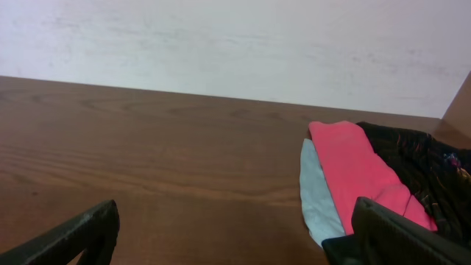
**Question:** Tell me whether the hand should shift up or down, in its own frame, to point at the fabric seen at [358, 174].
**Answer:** down

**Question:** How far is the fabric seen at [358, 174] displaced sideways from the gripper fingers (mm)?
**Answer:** 192 millimeters right

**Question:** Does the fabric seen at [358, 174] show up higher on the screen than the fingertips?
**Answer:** yes

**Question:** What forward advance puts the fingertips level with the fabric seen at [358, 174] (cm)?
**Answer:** about 23.6 centimeters

